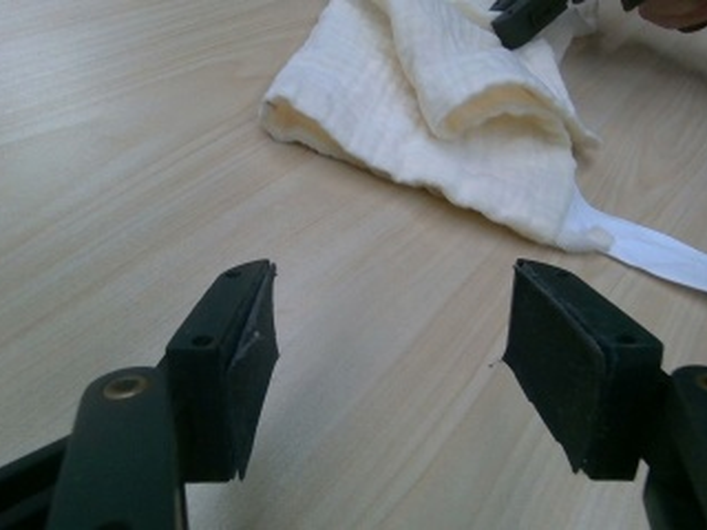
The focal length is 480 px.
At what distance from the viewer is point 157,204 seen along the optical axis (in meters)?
0.175

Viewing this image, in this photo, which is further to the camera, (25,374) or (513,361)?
(25,374)

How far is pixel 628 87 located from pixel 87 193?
320 mm

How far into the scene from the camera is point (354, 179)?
0.673ft

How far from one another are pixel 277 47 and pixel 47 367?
18.8 centimetres

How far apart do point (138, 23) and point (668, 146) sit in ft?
0.974

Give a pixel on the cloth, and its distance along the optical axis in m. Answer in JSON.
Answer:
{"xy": [451, 100], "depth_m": 0.215}

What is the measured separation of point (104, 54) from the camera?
214 millimetres

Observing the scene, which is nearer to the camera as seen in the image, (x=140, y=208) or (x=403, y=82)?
(x=140, y=208)

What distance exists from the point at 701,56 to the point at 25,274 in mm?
456

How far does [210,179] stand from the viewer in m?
0.187

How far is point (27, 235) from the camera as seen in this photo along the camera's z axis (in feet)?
0.513

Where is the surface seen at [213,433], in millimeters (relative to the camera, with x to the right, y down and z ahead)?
(-21, 25, 72)

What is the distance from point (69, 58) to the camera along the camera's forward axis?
0.208 m

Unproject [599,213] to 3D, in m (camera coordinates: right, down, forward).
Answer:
(0.117, -0.025, 0.229)

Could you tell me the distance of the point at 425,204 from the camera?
0.678 ft

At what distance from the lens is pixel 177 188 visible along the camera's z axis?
181 mm

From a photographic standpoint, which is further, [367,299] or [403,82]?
[403,82]
